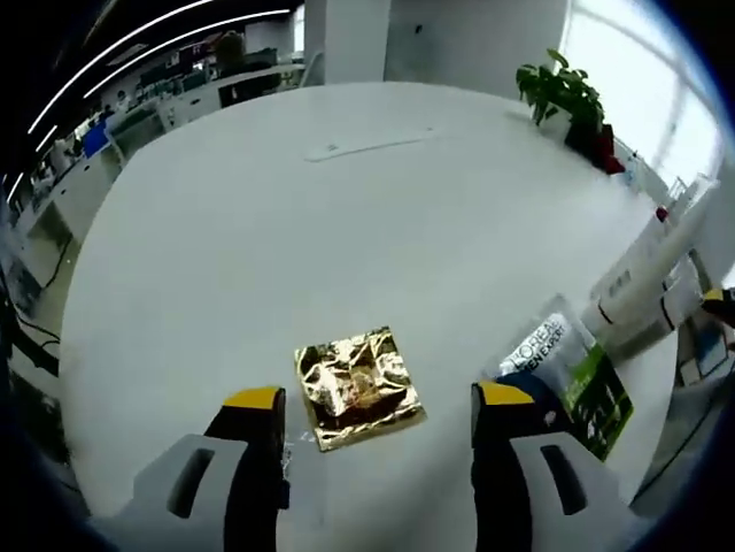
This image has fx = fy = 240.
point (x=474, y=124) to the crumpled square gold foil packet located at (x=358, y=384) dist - 574 mm.
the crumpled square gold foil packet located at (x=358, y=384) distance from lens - 134 mm.
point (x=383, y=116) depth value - 408 mm.
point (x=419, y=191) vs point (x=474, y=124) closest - Point (x=419, y=191).
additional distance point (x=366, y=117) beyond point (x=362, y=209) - 171 mm.
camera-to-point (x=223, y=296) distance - 162 mm.
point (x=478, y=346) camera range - 152 mm.
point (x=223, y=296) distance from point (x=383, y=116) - 432 mm.
